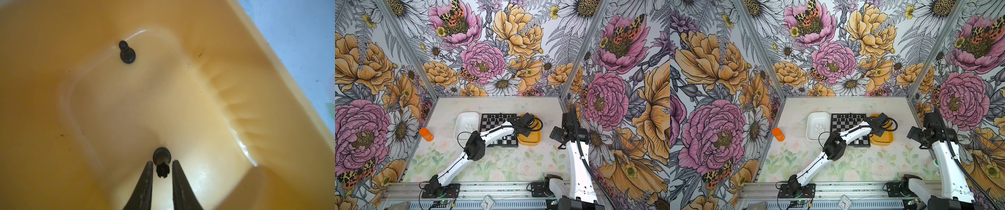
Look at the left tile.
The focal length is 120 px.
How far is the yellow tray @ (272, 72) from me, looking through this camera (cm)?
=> around 7.0 centimetres
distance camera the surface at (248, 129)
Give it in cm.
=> around 11.7 centimetres
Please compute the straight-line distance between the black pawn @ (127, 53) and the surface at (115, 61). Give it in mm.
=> around 17 millimetres
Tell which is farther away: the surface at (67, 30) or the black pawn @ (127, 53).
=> the black pawn @ (127, 53)
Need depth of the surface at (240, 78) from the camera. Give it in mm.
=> around 92 millimetres
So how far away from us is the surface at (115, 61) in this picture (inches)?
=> around 4.9 inches
